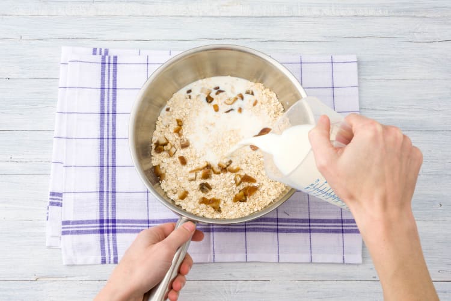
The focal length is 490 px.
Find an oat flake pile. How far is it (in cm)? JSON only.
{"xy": [209, 142], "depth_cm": 59.5}
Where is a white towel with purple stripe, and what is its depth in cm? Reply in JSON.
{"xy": [123, 198], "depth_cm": 60.8}
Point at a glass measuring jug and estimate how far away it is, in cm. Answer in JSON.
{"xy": [298, 148], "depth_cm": 48.9}
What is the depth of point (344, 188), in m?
0.44
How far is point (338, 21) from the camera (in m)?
0.65
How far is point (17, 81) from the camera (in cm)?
63.9
